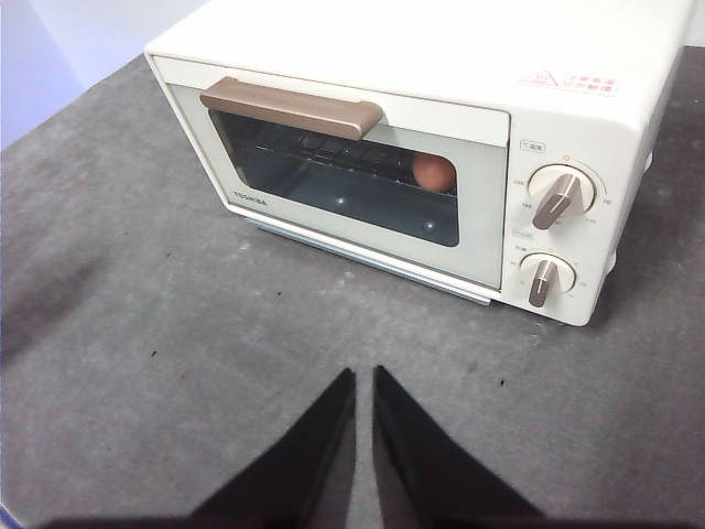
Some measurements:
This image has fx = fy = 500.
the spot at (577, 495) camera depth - 12.5 inches.
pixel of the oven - (441, 132)
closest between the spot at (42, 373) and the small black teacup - No small black teacup in this image.
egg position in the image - (435, 172)
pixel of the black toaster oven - Not visible.
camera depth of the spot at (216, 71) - 14.4 inches.
